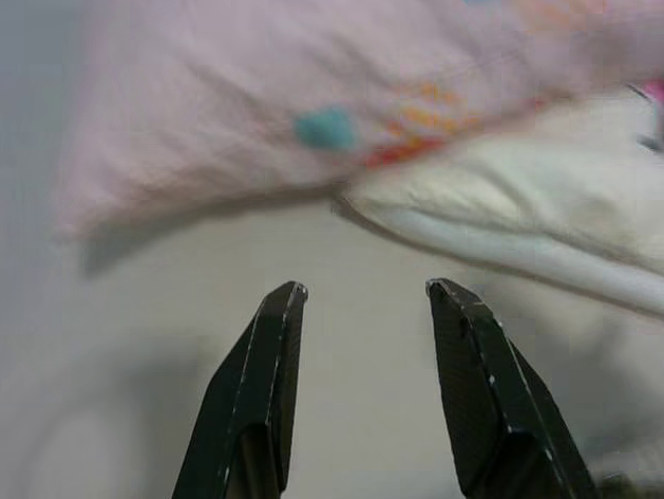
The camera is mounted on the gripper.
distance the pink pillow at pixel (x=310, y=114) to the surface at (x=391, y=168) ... 0.07m
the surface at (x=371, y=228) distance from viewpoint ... 0.35m
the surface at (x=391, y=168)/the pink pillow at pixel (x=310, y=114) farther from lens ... The surface at (x=391, y=168)
